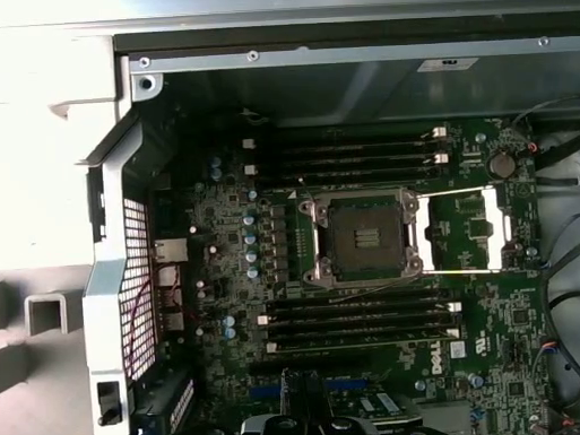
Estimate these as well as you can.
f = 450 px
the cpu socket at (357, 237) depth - 36 centimeters
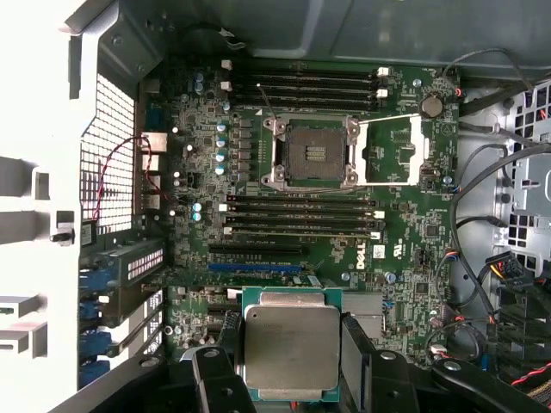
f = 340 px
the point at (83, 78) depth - 20 centimeters
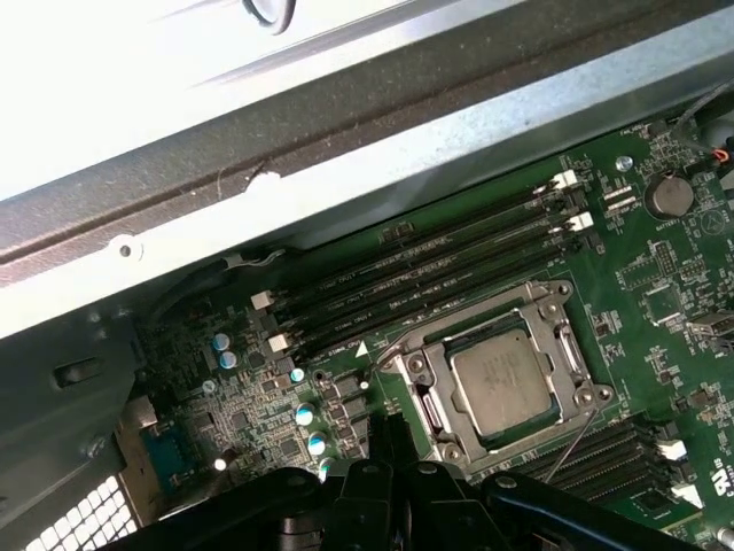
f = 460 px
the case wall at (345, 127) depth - 7 centimeters
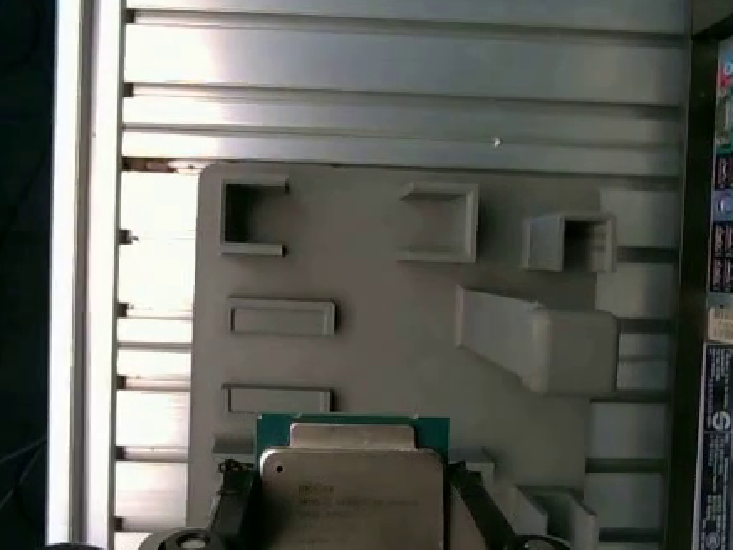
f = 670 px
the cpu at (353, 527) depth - 15 centimeters
